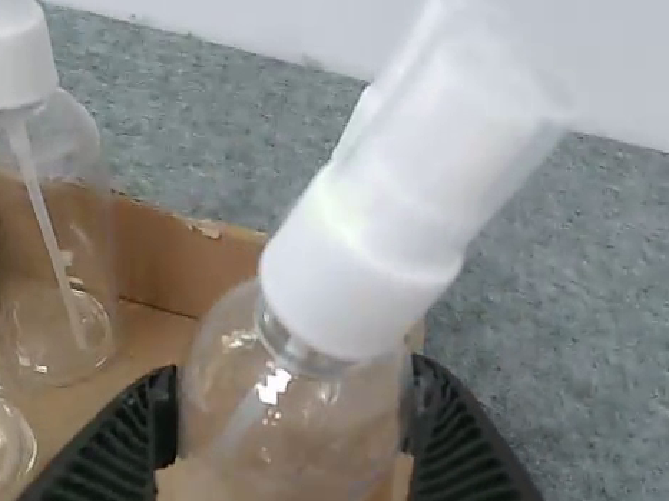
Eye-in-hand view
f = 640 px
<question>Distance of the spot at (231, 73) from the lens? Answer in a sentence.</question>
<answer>Seen from the camera, the spot at (231, 73) lies at a depth of 0.356 m.</answer>
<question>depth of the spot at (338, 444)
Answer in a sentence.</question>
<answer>Seen from the camera, the spot at (338, 444) lies at a depth of 0.110 m.</answer>
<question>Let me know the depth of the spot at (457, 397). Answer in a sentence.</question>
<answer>From the lens, the spot at (457, 397) is about 0.117 m away.</answer>
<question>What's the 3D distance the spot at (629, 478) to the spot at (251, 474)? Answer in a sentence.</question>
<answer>Measured point to point, the spot at (629, 478) and the spot at (251, 474) are 0.175 m apart.</answer>
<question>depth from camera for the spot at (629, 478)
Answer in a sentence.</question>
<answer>The spot at (629, 478) lies at roughly 0.237 m from the camera.</answer>
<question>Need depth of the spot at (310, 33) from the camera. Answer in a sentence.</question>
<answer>Measured from the camera, the spot at (310, 33) is 0.358 m away.</answer>
